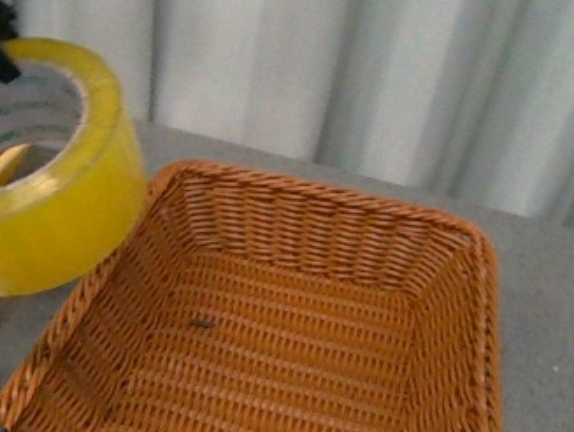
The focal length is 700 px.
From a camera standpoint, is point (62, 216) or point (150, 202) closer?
point (62, 216)

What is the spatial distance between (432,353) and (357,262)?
0.334 ft

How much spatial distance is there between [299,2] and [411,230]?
227mm

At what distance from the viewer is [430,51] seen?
619 millimetres

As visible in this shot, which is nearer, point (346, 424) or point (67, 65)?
point (67, 65)

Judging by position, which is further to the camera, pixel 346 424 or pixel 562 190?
pixel 562 190

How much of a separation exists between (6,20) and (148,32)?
34.5 centimetres

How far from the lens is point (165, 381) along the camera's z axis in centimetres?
41.1

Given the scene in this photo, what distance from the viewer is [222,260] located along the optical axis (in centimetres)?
52.0

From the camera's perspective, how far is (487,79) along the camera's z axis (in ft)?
2.165

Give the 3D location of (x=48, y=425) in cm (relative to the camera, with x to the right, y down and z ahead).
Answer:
(-12.1, 10.6, 33.7)

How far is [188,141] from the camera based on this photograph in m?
0.694

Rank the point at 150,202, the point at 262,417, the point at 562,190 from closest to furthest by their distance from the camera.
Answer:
the point at 262,417 < the point at 150,202 < the point at 562,190

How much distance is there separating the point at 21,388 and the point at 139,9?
420mm

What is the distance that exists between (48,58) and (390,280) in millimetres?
305

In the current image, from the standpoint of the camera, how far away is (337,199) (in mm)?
512

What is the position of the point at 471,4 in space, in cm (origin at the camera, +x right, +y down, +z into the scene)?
(14.8, -17.0, 59.9)

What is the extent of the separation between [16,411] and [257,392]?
5.99 inches

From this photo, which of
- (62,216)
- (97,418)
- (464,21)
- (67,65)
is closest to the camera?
(62,216)

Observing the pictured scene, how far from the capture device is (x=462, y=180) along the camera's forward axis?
712 millimetres

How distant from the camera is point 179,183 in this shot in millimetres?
510

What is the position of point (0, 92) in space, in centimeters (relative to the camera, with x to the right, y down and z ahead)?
(-13.1, -5.6, 31.7)

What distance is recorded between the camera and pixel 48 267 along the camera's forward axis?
278mm
